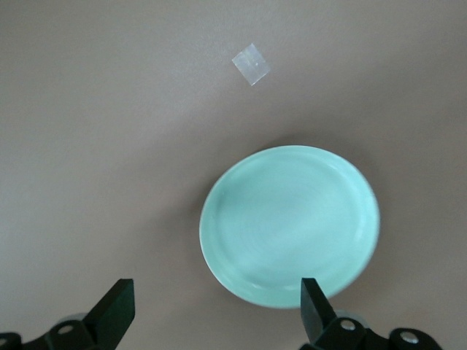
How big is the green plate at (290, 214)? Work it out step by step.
Actual span ≈ 18.6 cm
Opposite edges: (200, 226), (378, 226)
Apparent span = 378 - 200 = 178 px
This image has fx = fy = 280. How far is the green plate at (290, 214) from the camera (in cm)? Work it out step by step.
Depth = focal length × actual span / apparent span = 280 × 18.6 / 178 = 29.3 cm
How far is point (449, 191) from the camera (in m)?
0.30
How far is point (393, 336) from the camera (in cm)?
9.7
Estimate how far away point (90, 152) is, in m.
0.28
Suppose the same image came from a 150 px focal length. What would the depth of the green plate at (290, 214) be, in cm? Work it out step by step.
Depth = focal length × actual span / apparent span = 150 × 18.6 / 178 = 15.7 cm
